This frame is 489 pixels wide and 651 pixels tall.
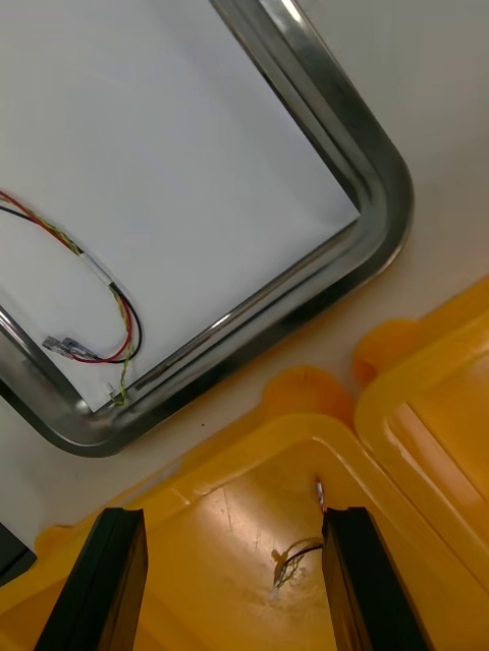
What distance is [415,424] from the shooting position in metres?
0.237

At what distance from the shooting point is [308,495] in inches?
10.89

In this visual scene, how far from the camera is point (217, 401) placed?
0.264m

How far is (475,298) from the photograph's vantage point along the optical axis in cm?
20.8

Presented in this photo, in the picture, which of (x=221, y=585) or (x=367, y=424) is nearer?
(x=367, y=424)

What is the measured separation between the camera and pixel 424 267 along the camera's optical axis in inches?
8.53

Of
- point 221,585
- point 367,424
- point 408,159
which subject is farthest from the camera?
point 221,585

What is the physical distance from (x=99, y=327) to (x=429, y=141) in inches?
8.37

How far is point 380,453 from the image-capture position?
0.599 feet

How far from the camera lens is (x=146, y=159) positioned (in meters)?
0.217

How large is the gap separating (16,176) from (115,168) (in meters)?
0.061

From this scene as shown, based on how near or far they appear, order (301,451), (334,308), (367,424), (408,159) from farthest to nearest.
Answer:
(301,451)
(334,308)
(408,159)
(367,424)

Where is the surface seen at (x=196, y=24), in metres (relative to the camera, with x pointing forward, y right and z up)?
(0.192, -0.019, 0.145)

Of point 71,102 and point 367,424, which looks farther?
point 71,102

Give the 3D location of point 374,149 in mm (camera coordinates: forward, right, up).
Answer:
(173, 60, 77)

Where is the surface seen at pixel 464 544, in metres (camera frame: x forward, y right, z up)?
(0.195, 0.112, -0.108)

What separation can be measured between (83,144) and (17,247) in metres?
0.077

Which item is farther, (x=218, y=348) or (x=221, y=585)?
(x=221, y=585)

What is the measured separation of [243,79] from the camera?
19.7 centimetres

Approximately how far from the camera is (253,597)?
1.046 feet

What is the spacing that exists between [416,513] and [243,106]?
0.218 metres

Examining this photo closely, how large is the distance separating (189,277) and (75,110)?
107 millimetres

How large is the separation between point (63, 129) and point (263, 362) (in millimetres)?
173
